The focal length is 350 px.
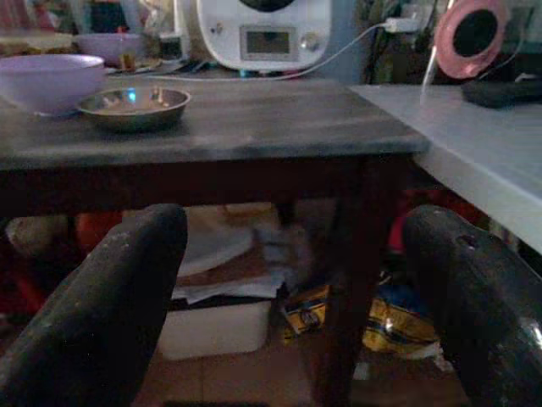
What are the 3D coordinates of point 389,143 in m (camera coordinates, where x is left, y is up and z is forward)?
(-0.138, 0.071, 0.402)

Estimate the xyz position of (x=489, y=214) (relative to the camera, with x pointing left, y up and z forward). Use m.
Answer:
(-0.207, -0.009, 0.326)

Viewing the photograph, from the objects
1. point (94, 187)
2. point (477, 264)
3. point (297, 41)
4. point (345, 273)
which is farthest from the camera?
point (297, 41)

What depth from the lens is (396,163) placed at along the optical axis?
42.2 centimetres

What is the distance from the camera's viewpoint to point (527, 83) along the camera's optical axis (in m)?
0.562

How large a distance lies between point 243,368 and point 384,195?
65.4 centimetres

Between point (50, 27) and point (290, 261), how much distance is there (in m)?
0.792

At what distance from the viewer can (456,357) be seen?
74mm

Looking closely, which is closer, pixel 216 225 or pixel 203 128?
pixel 203 128

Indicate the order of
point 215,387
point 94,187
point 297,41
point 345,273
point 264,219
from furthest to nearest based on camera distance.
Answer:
1. point 264,219
2. point 215,387
3. point 297,41
4. point 345,273
5. point 94,187

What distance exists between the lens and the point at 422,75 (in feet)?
2.489

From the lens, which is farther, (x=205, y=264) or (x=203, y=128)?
(x=205, y=264)

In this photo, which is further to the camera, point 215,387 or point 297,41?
point 215,387

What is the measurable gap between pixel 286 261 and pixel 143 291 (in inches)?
32.09

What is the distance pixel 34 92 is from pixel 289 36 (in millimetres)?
494

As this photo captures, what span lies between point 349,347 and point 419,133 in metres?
0.428

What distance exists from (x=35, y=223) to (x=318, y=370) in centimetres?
82.4

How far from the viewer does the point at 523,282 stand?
6.1 cm

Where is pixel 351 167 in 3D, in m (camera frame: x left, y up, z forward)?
(-0.096, 0.045, 0.418)

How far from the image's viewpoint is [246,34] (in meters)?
0.709

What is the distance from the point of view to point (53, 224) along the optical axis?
946mm

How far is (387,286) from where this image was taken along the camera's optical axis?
2.789 feet

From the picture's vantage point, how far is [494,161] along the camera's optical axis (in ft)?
1.181
